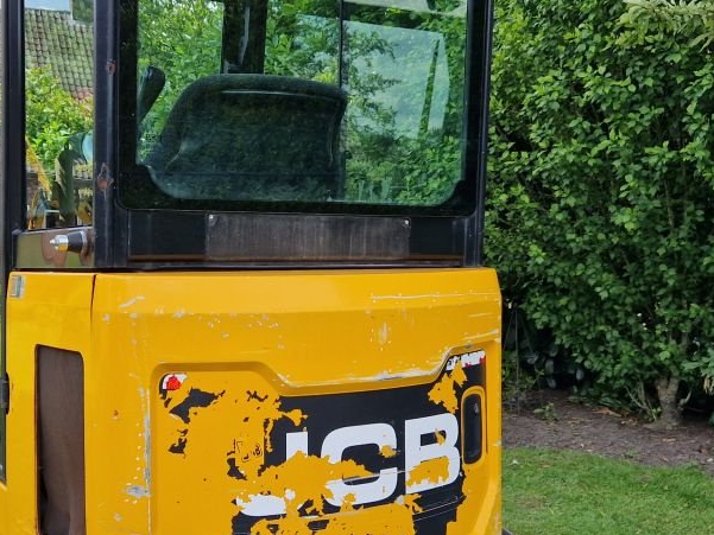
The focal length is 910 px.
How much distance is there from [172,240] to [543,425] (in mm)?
5188

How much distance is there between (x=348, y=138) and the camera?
2.28 metres

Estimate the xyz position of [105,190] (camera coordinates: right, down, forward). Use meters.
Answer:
(-0.53, -0.16, 1.89)

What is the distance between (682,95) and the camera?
18.5 ft

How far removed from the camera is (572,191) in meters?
6.14

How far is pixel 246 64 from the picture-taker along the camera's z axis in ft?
7.32

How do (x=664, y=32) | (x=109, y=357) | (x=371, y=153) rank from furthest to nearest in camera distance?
(x=664, y=32)
(x=371, y=153)
(x=109, y=357)

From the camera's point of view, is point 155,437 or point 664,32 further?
point 664,32

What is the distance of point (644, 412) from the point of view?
21.7 ft

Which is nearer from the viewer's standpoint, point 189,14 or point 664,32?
point 189,14

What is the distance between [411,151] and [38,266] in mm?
975

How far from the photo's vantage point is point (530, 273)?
260 inches

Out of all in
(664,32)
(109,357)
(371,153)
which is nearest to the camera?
(109,357)

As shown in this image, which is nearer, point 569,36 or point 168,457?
point 168,457

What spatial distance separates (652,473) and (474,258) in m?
3.60

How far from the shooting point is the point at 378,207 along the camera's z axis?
2.29 meters

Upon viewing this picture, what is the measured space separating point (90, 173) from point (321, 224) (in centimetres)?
56

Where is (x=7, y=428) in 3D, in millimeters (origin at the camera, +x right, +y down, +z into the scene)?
(-888, 411, 2249)

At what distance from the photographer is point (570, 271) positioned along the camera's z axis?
6274 millimetres

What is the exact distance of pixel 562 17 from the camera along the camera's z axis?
611 cm

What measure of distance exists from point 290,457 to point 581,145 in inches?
173

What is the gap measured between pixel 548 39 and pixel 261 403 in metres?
4.79

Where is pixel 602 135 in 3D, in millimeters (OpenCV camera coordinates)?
(1561, -841, 6000)
